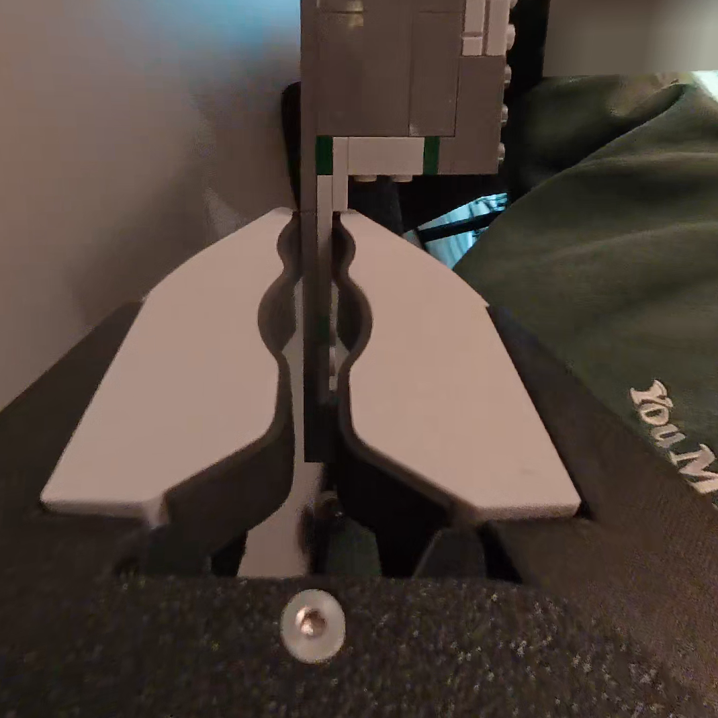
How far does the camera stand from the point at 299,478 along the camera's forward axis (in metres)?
0.277

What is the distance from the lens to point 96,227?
0.565ft

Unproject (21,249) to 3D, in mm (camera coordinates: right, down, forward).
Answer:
(-98, -32, 146)

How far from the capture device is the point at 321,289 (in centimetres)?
12.3

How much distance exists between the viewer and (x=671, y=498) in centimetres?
7.2

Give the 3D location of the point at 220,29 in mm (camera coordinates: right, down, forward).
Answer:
(-77, -181, 263)

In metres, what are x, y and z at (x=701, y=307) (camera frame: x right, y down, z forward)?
(0.179, -0.031, 0.300)

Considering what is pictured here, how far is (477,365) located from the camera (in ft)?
0.283

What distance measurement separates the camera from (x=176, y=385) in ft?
0.257

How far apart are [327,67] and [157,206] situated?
4.96 inches

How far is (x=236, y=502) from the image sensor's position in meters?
0.073

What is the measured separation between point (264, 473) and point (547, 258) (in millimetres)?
314

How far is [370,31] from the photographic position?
9.7 cm

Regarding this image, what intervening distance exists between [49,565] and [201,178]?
20.3 centimetres

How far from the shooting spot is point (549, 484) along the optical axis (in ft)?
0.237
